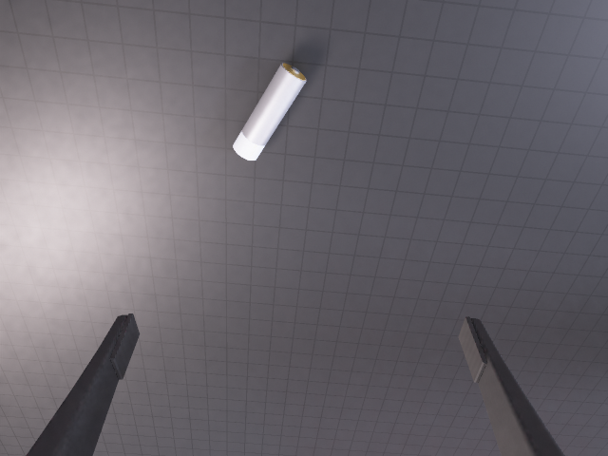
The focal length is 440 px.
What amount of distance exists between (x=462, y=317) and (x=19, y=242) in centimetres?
30.0

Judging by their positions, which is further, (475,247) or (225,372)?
(225,372)

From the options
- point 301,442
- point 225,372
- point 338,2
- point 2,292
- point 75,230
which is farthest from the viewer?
point 301,442

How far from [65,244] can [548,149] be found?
293 mm

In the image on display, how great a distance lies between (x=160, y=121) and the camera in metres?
0.231

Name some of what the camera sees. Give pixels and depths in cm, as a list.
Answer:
- battery (269, 111): 21.2 cm

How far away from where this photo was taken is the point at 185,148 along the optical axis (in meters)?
0.240

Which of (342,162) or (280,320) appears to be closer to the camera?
(342,162)

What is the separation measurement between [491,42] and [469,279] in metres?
0.149

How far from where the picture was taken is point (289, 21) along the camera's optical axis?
0.665ft

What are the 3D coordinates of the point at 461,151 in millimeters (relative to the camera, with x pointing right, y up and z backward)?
(86, 42, -238)

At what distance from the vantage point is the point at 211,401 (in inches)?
14.58

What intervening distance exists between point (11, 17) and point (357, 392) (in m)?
0.335

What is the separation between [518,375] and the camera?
344 mm

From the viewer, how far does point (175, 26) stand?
20.5cm

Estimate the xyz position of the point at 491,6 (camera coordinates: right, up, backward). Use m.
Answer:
(0.085, 0.101, -0.198)

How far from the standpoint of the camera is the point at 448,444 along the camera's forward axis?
40.1 centimetres

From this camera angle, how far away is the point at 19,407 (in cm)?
38.0
